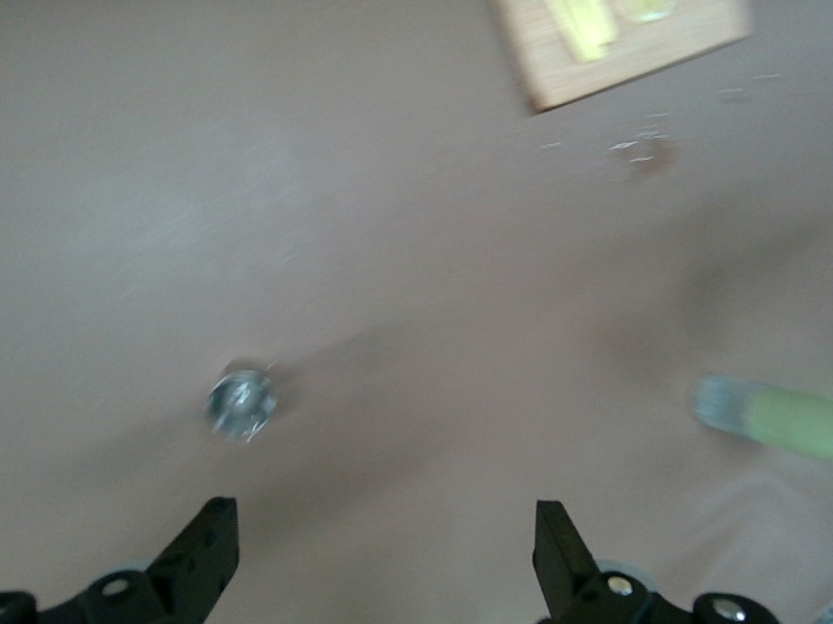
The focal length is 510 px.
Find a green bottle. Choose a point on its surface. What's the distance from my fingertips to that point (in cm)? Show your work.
Where the fingertips would meet: at (389, 507), depth ≈ 16.4 cm
Green bottle: at (768, 414), depth ≈ 58.6 cm
Ahead = object depth - fingertip depth = 58.6 - 16.4 = 42.2 cm
Right of the fingertips ≈ 41.7 cm
Down from the fingertips ≈ 5.1 cm
Straight-line distance = √(ahead² + right² + down²) = √(42.2² + 41.7² + 5.1²) = 59.5 cm
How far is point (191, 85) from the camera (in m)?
0.461
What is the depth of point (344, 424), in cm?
53.1
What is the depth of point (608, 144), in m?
0.608
